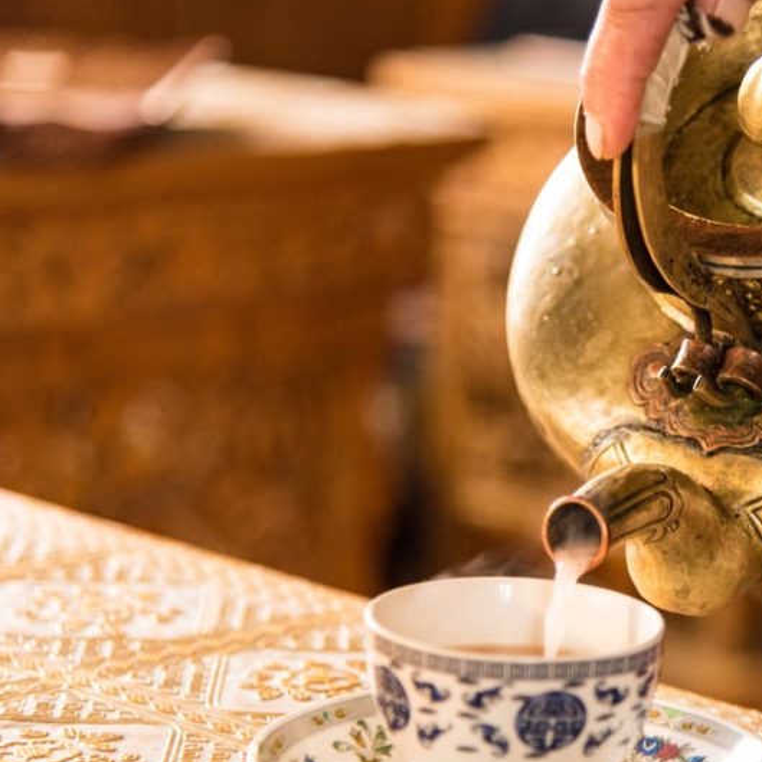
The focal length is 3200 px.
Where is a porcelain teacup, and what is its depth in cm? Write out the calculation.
Pixel: (510, 689)
Edge pixels: (372, 677), (648, 702)
Size in the image = sqrt((648 - 372)^2 + (702 - 677)^2) = 277 px
Real size: about 7.4 cm
Distance from the camera = focal length * real size / size in the image = 3200 * 7.4 / 277 = 85.5 cm
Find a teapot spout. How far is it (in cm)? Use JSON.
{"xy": [659, 536], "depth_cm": 89.4}
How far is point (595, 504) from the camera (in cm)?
85.8
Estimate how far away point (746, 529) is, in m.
0.925
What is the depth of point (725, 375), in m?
0.918
